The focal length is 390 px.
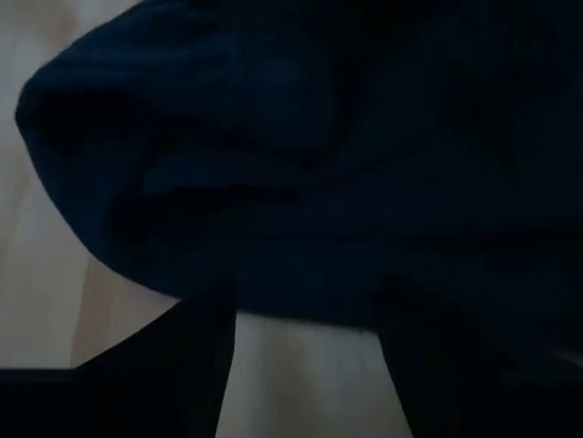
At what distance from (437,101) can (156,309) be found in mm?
126

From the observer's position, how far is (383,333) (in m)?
0.099

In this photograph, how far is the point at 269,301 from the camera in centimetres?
12.6

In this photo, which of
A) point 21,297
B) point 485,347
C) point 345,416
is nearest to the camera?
point 485,347

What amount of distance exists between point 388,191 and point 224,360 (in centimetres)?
7.7

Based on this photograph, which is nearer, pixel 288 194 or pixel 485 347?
pixel 485 347

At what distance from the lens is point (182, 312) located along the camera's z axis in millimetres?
77

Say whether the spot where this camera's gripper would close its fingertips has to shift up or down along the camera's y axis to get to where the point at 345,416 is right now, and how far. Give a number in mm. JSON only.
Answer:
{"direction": "down", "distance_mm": 37}

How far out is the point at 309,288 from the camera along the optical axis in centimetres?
12.4

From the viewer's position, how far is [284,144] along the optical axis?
132 mm

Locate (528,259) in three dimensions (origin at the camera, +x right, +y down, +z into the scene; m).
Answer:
(0.068, 0.012, 0.117)

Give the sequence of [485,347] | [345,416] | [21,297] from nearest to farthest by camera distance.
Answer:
[485,347], [345,416], [21,297]

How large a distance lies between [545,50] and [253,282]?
0.130 meters

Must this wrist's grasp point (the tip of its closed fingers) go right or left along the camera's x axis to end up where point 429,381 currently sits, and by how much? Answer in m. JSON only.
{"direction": "right", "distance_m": 0.023}

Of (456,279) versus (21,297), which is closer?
(456,279)

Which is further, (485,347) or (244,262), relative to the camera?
(244,262)

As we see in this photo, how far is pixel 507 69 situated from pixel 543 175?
0.139 ft

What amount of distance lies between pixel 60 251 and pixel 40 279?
0.54 inches

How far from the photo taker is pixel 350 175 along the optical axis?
0.136 m

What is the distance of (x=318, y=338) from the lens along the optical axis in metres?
0.123

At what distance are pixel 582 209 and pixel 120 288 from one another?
0.155 meters

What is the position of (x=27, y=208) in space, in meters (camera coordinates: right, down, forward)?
(-0.127, -0.005, 0.180)

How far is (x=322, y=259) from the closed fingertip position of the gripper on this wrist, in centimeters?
2.0

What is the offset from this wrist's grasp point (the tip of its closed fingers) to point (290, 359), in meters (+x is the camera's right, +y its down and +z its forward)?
(-0.004, 0.025, 0.012)

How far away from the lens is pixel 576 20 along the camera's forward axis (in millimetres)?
143

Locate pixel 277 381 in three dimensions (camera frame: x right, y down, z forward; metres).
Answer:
(-0.004, 0.050, 0.120)

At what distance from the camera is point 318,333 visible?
0.123 meters
